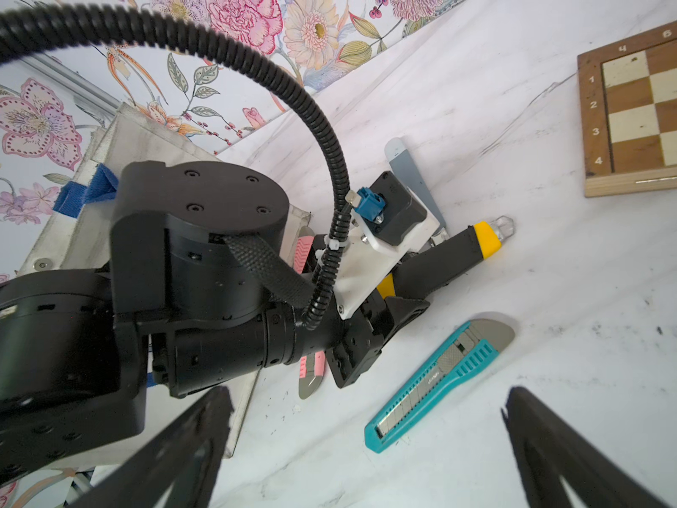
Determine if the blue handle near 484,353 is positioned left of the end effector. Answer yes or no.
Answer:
No
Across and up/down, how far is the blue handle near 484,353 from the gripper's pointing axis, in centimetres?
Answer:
Right by 9.3 centimetres and down by 8.7 centimetres
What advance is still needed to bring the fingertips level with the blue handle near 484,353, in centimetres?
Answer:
10.5 centimetres
